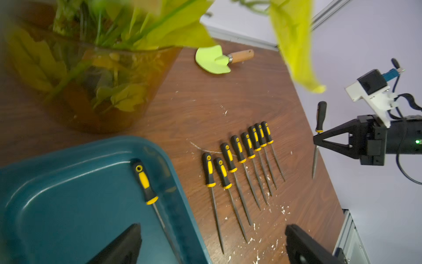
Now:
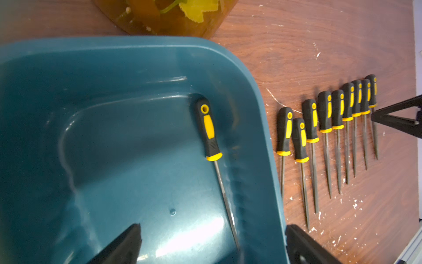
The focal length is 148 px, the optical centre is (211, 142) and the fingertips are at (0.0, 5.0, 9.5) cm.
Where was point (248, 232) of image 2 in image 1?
[192, 256]
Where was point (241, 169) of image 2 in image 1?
[175, 206]
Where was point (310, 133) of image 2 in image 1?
[230, 166]
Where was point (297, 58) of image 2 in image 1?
[210, 117]
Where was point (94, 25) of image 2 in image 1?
[49, 128]
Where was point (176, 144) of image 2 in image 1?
[120, 198]
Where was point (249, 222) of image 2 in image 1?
[190, 247]
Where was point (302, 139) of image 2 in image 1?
[223, 171]
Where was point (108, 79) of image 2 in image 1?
[60, 167]
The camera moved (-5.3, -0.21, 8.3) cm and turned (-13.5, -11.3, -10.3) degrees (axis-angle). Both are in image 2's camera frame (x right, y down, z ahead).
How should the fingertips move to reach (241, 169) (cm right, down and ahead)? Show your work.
Match in image 1: (175, 206)
Lens distortion: small
Without the rotation = (175, 206) rotated by (13.5, 11.3, 10.3) degrees = (199, 162)
Parallax in x = 199 − 241 = -42 px
Pixels from centre = 199 − 211 = -12 px
Depth = (focal length × move right − pixels from centre × move ahead) ÷ parallax = (148 × (-5.3) − (-12) × 8.3) ÷ (-42) = (-784.4 − (-99.6)) ÷ (-42) = -684.8 ÷ (-42) = 16.3 cm
Right of the camera ≈ 3.3 cm
Down from the camera ≈ 2.8 cm
Offset = (right, down, depth) − fingertips = (3.3, 2.8, 16.3) − (0.0, 5.0, 9.5) = (3.3, -2.2, 6.8) cm
Between the fingers? no
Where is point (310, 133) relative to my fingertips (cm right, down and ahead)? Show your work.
Match in image 1: (230, 166)
Lens distortion: small
Without the rotation = (230, 166) rotated by (13.5, 11.3, 10.3) degrees = (259, 137)
Parallax in x = 259 − 310 = -51 px
Pixels from centre = 259 − 211 = 48 px
Depth = (focal length × move right − pixels from centre × move ahead) ÷ parallax = (148 × (-5.3) − 48 × 8.3) ÷ (-51) = (-784.4 − 398.4) ÷ (-51) = -1182.8 ÷ (-51) = 23.2 cm
Right of the camera = (x − centre x) × depth ÷ focal length = (310 − 211) × 23.2 ÷ 148 = 15.5 cm
Down from the camera = (y − centre y) × depth ÷ focal length = (133 − 142) × 23.2 ÷ 148 = -1.4 cm
Offset = (right, down, depth) − fingertips = (15.5, -1.4, 23.2) − (0.0, 5.0, 9.5) = (15.5, -6.4, 13.7) cm
Between the fingers? no
